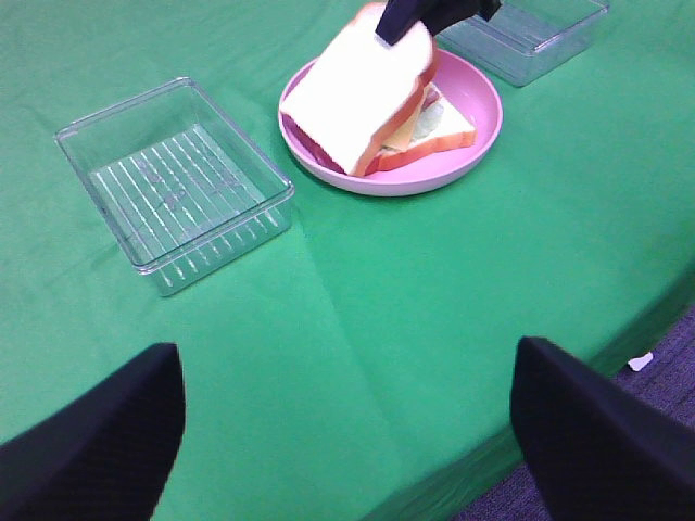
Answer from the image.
### Tell me how the hand must move, in its own frame, to be at the bread slice at pixel (363, 87). A rough figure will do. Reply in plain English.
Looks like 2 centimetres to the right, 3 centimetres up and 38 centimetres forward.

